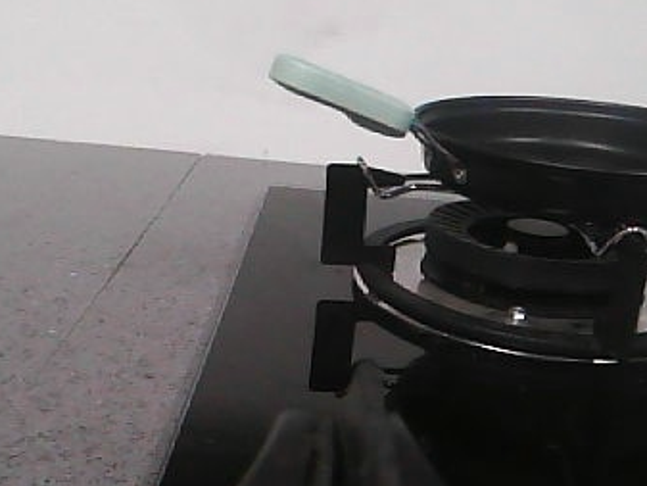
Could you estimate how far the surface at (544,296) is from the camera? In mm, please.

Looks like 416 millimetres.

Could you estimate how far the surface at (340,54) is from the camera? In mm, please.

Looks like 701 millimetres.

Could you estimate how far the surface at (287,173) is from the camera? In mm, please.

Looks like 692 millimetres.

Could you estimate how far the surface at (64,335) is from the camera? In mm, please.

Looks like 396 millimetres.

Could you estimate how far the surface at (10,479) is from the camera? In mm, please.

Looks like 292 millimetres.

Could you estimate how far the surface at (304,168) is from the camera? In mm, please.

Looks like 715 millimetres.

